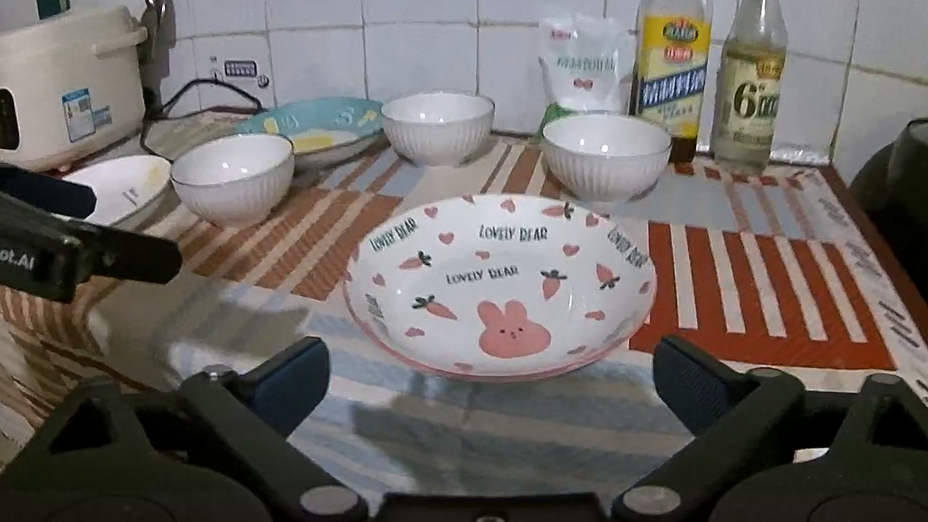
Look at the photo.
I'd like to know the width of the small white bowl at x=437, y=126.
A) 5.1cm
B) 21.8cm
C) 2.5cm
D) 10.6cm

D

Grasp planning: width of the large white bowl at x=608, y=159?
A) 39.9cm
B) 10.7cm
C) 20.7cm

B

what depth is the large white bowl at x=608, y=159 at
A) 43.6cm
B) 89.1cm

A

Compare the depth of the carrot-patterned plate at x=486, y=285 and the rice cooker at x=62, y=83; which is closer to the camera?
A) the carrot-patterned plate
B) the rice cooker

A

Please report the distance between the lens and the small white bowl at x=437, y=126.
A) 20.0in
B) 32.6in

A

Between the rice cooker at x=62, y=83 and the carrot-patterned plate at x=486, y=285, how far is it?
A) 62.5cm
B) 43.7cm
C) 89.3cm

A

